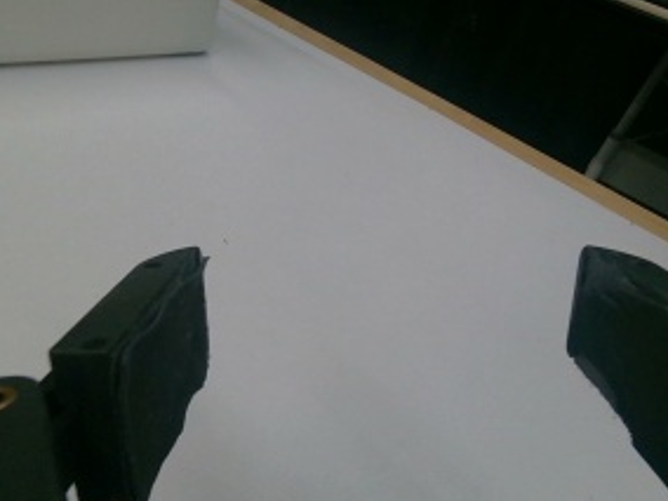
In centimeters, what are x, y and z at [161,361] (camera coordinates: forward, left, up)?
(7.5, 2.5, -1.6)

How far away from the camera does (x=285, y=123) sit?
1.235ft

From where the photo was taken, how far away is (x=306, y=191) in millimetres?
313

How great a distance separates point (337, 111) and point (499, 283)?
20.3cm

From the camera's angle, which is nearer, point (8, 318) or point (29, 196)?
point (8, 318)

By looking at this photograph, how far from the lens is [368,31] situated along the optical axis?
1.60 m

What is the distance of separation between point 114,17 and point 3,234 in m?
0.21

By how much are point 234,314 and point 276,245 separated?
0.06 metres

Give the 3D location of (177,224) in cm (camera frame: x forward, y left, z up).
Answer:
(25.7, 7.8, 1.3)

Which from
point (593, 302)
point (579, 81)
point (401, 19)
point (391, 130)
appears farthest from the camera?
point (579, 81)

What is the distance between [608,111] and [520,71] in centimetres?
34.4

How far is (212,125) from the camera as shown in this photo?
34.6 cm

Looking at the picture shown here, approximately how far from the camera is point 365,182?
1.118 ft

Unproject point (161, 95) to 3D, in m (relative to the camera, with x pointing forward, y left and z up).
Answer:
(0.359, 0.121, 0.109)

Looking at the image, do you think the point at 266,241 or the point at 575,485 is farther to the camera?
the point at 266,241

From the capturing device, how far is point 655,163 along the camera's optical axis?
154.8 centimetres

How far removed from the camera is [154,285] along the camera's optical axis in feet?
0.26

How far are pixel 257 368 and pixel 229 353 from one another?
1.3 cm

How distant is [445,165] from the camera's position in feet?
1.28

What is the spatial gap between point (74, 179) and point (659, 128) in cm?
175.5

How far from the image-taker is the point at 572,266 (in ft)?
1.07

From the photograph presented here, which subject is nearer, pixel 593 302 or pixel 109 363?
pixel 109 363

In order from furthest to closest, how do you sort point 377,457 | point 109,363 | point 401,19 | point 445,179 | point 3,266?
point 401,19
point 445,179
point 3,266
point 377,457
point 109,363
